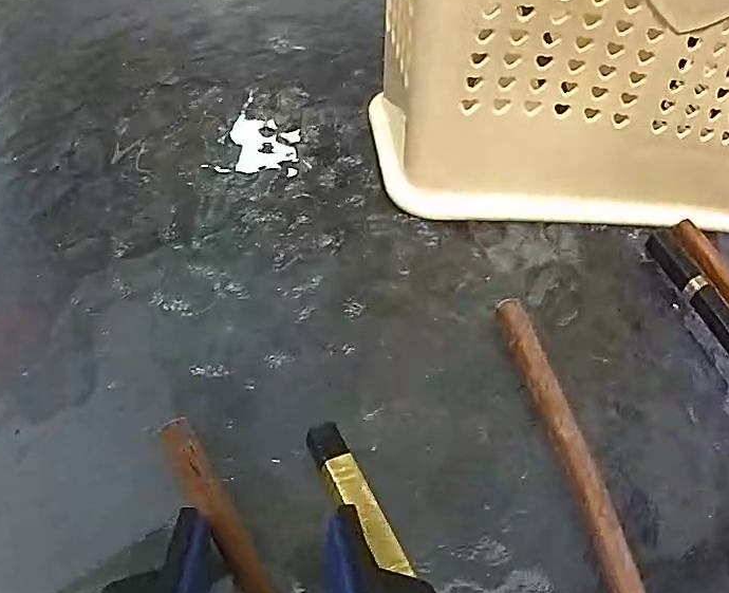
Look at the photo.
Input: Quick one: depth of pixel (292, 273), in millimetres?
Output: It's roughly 172 millimetres from the lens.
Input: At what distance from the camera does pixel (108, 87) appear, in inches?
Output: About 8.9 inches from the camera.
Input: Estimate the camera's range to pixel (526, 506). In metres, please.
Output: Around 0.136 metres.
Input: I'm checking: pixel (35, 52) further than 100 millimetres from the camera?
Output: yes
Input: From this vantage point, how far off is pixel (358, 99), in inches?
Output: I'd estimate 8.9 inches.
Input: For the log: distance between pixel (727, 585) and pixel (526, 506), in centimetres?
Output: I get 5.7 centimetres.
